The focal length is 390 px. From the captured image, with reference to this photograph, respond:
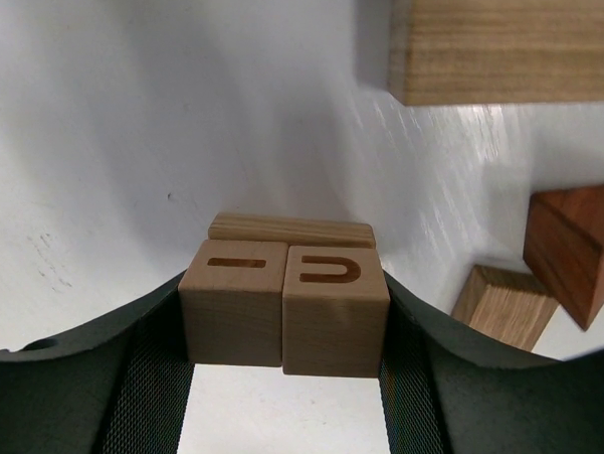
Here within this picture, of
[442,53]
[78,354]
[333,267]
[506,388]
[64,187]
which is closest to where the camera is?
[506,388]

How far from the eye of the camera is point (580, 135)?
0.131 metres

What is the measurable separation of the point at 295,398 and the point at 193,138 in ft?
0.431

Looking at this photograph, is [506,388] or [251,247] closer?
[506,388]

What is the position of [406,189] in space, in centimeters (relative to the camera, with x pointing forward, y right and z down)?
(14.2, 3.8, -1.3)

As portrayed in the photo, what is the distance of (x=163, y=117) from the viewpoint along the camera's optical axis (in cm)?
13.4

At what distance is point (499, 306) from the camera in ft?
0.478

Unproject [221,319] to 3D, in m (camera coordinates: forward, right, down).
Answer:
(0.115, -0.023, 0.027)

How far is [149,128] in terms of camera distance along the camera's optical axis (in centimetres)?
13.6

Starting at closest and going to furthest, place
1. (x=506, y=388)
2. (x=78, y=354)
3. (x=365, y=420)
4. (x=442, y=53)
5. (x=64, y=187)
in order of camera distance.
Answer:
(x=506, y=388) → (x=78, y=354) → (x=442, y=53) → (x=64, y=187) → (x=365, y=420)

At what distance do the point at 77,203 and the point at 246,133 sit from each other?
0.072 metres

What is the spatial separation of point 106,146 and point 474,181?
5.19 inches

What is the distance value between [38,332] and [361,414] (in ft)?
0.518

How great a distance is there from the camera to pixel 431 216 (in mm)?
146

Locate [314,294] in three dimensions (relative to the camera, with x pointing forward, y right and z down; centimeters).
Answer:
(10.9, 0.3, 1.9)

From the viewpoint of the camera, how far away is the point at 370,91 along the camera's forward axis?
0.417 feet

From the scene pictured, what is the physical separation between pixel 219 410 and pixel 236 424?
0.013 meters

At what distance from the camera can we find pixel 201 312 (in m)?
0.114

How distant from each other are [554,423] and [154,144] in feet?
0.440

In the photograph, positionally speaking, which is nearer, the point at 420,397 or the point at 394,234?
the point at 420,397

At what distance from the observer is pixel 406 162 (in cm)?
13.7

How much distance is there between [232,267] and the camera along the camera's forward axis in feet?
0.399
